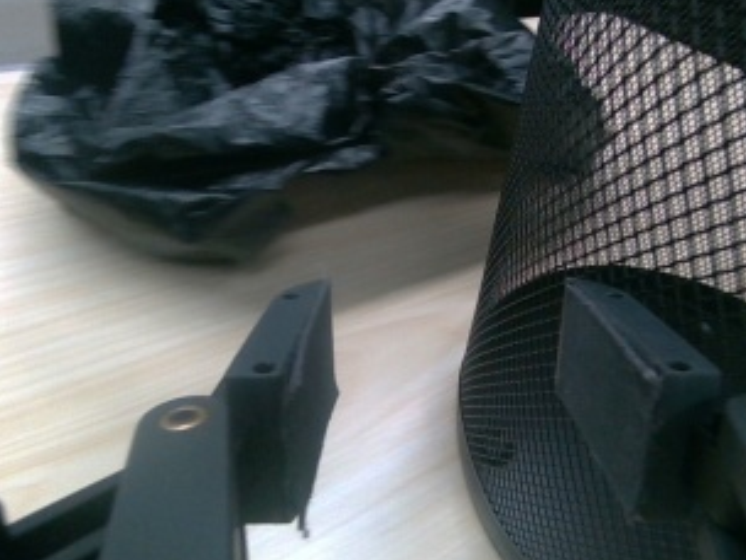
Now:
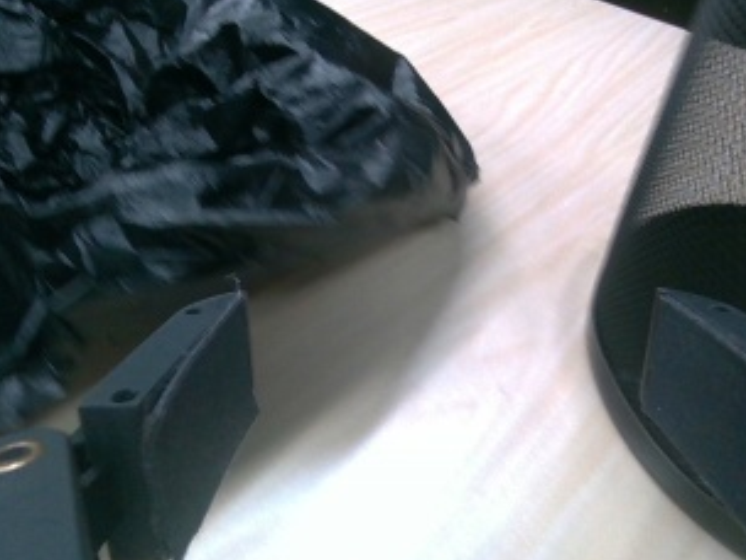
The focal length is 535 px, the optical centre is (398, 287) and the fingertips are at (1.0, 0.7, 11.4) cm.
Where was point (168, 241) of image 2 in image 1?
[448, 97]
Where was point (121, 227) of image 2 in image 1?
[423, 81]
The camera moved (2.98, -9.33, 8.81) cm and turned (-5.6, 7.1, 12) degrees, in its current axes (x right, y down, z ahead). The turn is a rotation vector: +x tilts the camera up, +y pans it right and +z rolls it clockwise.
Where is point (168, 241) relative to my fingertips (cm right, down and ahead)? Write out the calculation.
Same point in image 1: (448, 97)
Lens distortion: small
Corrected for the turn = (448, 97) rotated by (5.6, -7.1, -12) degrees = (335, 36)
Shift in y = 36 - 241 = -205 px
Pixels from centre = 36 - 287 = -251 px
Depth = (focal length · move down - pixels from centre · move ahead) / shift = (535 · (-9.33) - (-251) · 8.81) / (-205) = (-4991.55 - (-2211.31)) / (-205) = -2780.24 / (-205) = 13.6 cm
Right of the camera = (x - centre x) · depth / focal length = (168 - 398) · 13.6 / 535 = -5.8 cm
Down from the camera = (y - centre y) · depth / focal length = (241 - 287) · 13.6 / 535 = -1.2 cm
From the fingertips = (right, down, depth) - fingertips = (-5.8, -1.2, 13.6) - (1.0, 0.7, 11.4) = (-6.8, -1.9, 2.2) cm
Is that point where the fingertips would close? no
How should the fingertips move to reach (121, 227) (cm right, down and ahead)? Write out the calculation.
Same point in image 1: (423, 81)
Lens distortion: small
Corrected for the turn = (423, 81) rotated by (5.6, -7.1, -12) degrees = (305, 23)
Shift in y = 23 - 227 = -204 px
Pixels from centre = 23 - 287 = -264 px
Depth = (focal length · move down - pixels from centre · move ahead) / shift = (535 · (-9.33) - (-264) · 8.81) / (-204) = (-4991.55 - (-2325.84)) / (-204) = -2665.71 / (-204) = 13.1 cm
Right of the camera = (x - centre x) · depth / focal length = (121 - 398) · 13.1 / 535 = -6.8 cm
Down from the camera = (y - centre y) · depth / focal length = (227 - 287) · 13.1 / 535 = -1.5 cm
From the fingertips = (right, down, depth) - fingertips = (-6.8, -1.5, 13.1) - (1.0, 0.7, 11.4) = (-7.8, -2.2, 1.7) cm
Is that point where the fingertips would close? no
